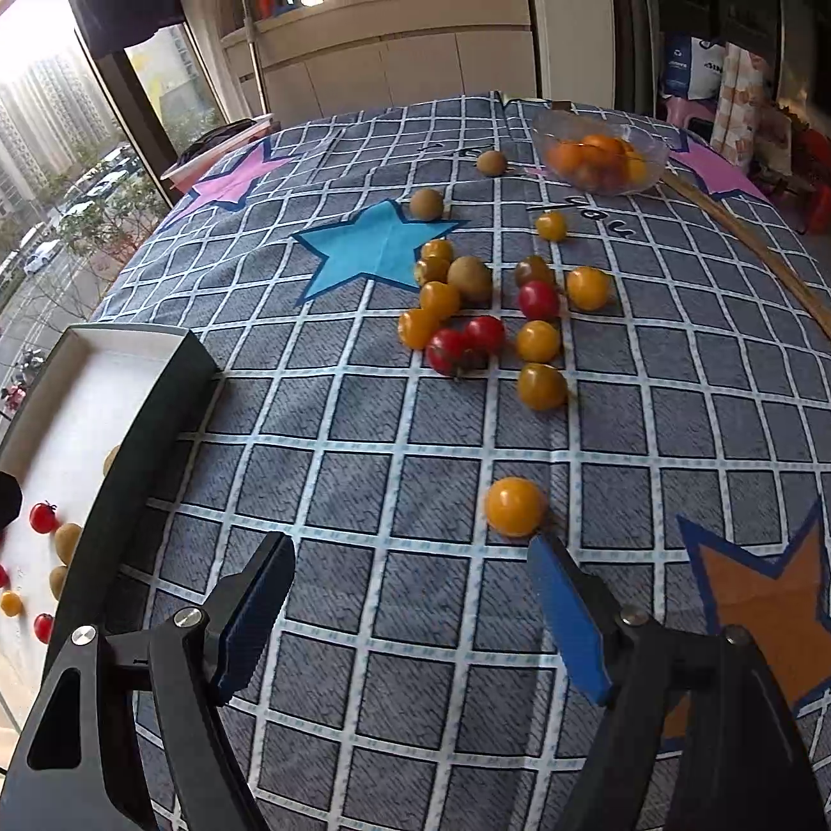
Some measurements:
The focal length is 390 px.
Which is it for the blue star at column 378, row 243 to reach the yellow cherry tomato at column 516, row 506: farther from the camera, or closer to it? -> closer
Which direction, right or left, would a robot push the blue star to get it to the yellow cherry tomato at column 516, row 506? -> right
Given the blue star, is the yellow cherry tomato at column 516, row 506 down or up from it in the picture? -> down
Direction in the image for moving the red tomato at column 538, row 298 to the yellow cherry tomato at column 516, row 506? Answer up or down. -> down
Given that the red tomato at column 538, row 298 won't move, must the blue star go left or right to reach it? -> right
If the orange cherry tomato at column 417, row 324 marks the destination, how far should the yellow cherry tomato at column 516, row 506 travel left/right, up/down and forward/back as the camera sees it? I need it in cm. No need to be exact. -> 3 to the left, 8 up, 5 forward
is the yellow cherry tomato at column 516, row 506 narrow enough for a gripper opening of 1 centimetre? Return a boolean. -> false
